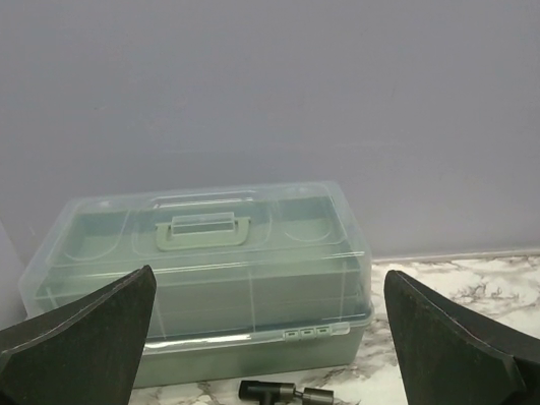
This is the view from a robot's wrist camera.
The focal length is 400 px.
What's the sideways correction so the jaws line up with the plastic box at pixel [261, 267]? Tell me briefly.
22 millimetres left, more or less.

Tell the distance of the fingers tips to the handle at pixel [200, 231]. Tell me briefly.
The gap is 371 millimetres.

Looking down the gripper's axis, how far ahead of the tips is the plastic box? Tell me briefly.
Roughly 179 millimetres.

